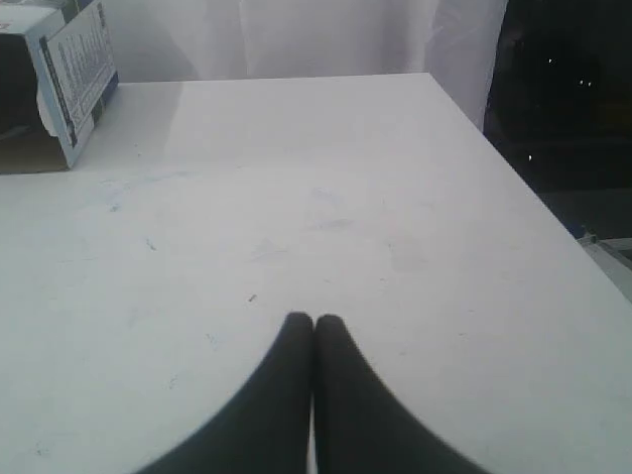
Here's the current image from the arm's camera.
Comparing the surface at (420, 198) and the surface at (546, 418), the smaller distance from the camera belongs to the surface at (546, 418).
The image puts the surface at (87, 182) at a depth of 19.5 in.
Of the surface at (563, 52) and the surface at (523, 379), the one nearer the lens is the surface at (523, 379).
